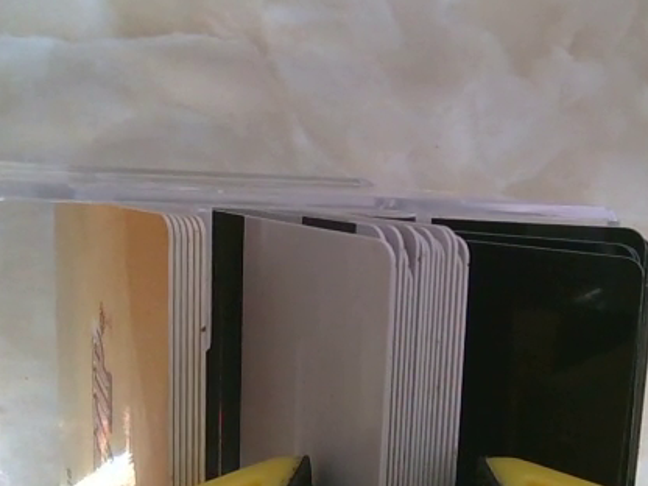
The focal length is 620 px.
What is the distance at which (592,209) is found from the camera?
0.17m

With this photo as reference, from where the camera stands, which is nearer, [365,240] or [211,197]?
[365,240]

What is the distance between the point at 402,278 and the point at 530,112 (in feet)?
0.36

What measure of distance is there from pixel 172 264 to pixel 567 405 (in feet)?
0.19

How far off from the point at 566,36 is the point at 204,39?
9.7 cm

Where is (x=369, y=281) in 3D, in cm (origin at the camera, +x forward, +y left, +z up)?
(7.7, -0.6, -0.5)

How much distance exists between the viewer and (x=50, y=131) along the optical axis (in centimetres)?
13.3

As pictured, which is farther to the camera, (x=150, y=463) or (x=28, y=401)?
(x=28, y=401)

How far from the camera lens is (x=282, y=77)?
0.14m

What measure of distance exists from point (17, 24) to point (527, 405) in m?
0.12

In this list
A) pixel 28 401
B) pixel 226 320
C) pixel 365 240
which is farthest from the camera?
pixel 28 401

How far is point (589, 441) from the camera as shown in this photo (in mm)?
81

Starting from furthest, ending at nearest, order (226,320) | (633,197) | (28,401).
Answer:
(633,197) → (28,401) → (226,320)

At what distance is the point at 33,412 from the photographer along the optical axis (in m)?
0.14

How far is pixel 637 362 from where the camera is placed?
82mm

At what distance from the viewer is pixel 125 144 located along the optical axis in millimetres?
137

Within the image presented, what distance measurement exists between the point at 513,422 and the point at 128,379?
61mm

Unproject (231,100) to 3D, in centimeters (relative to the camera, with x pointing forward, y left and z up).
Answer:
(14.2, 2.1, 3.2)

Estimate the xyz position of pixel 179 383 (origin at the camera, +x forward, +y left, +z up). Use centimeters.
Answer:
(9.3, 2.1, -2.1)

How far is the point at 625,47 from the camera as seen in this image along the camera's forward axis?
0.558 feet

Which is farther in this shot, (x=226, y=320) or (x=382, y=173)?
(x=382, y=173)

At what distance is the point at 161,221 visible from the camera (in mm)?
92

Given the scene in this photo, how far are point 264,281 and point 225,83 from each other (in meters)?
0.06
